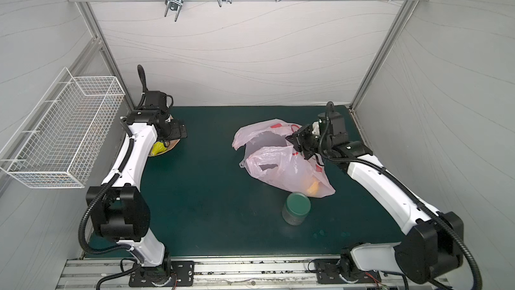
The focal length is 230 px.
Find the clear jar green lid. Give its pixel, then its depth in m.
(294, 213), 0.777 m
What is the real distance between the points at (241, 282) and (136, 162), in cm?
53.5
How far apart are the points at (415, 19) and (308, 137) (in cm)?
64.9
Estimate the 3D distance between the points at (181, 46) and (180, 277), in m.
0.869
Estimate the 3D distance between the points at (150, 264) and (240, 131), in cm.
54.6
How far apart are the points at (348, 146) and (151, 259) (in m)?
0.580
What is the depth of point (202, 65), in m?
1.084
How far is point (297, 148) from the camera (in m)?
0.756
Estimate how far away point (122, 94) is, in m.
0.821
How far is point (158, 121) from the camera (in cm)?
60.9
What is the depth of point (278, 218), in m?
0.867
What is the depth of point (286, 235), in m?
0.843
